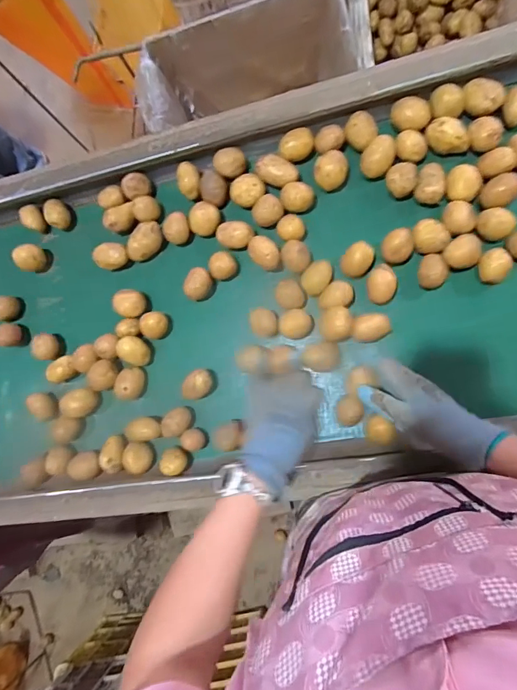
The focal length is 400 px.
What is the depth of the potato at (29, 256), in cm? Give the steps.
Edge pixels: (11, 258), (48, 258)
Actual span: about 6.4 cm
Span in the image = 48 - 11 = 37 px
Depth = focal length * actual span / span in the image = 400 * 6.4 / 37 = 69.2 cm
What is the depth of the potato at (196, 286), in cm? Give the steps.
Edge pixels: (198, 267), (198, 301)
Actual span: about 5.4 cm
Span in the image = 301 - 267 = 34 px
Depth = focal length * actual span / span in the image = 400 * 5.4 / 34 = 63.5 cm
